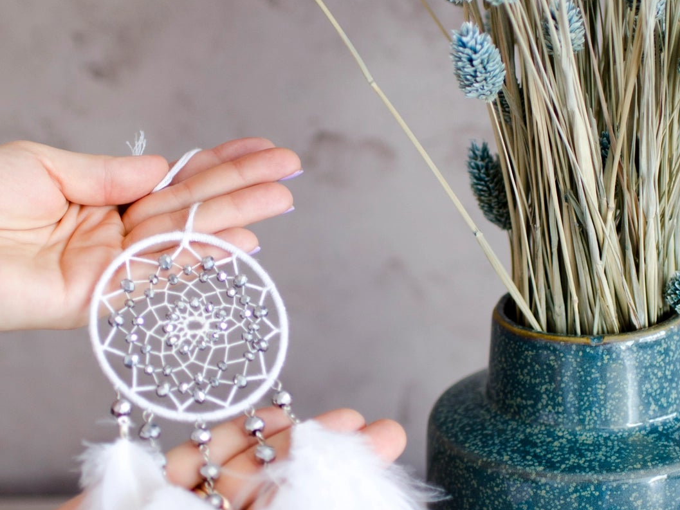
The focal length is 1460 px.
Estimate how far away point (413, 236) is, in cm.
90.5
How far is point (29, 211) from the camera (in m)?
0.71
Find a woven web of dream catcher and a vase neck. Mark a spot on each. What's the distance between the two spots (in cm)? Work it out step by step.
Woven web of dream catcher: at (188, 327), depth ≈ 70.2 cm
Vase neck: at (592, 375), depth ≈ 64.7 cm
Gap across the image ≈ 18.4 cm
Depth gap = 70.2 - 64.7 = 5.5 cm
Total distance = sqrt(gap across the image^2 + depth gap^2) = sqrt(18.4^2 + 5.5^2) = 19.2 cm
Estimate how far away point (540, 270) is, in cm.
66.0
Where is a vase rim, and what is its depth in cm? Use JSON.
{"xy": [585, 339], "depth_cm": 64.6}
